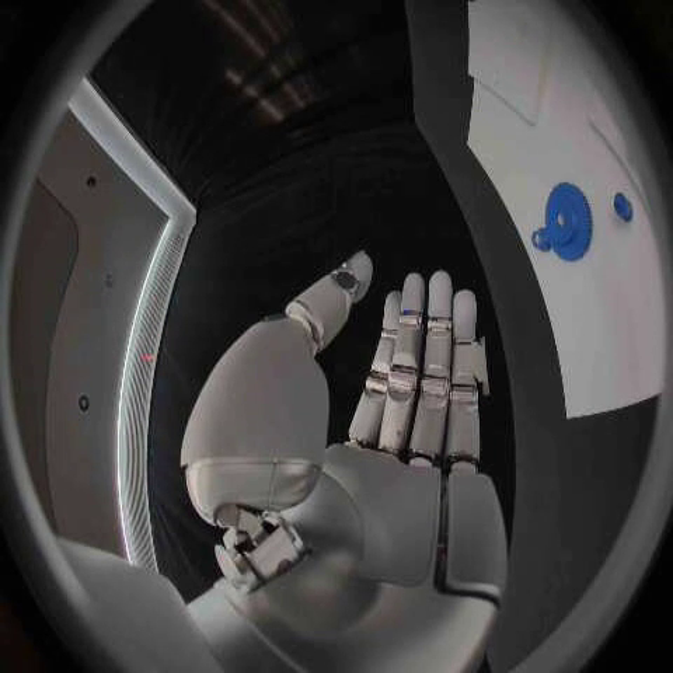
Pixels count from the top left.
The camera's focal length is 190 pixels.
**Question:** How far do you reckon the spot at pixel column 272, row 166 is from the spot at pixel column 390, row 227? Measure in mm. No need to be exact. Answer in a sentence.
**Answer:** The spot at pixel column 272, row 166 and the spot at pixel column 390, row 227 sit about 970 millimeters from each other.

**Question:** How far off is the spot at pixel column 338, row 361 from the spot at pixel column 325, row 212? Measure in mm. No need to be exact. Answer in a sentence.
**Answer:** The vector from the spot at pixel column 325, row 212 to the spot at pixel column 338, row 361 has a length of 559 millimeters.

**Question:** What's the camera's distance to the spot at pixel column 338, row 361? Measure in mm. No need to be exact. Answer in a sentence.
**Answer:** The estimated depth of the spot at pixel column 338, row 361 from the camera is 625 millimeters.

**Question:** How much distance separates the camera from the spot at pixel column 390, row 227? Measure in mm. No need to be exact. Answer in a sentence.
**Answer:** The spot at pixel column 390, row 227 has a depth from the camera of 687 millimeters.

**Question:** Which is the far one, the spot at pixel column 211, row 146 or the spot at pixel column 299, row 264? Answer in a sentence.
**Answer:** Measured from the camera, the farther of the spot at pixel column 211, row 146 and the spot at pixel column 299, row 264 is the spot at pixel column 211, row 146.

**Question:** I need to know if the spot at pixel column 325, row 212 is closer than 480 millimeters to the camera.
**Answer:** no

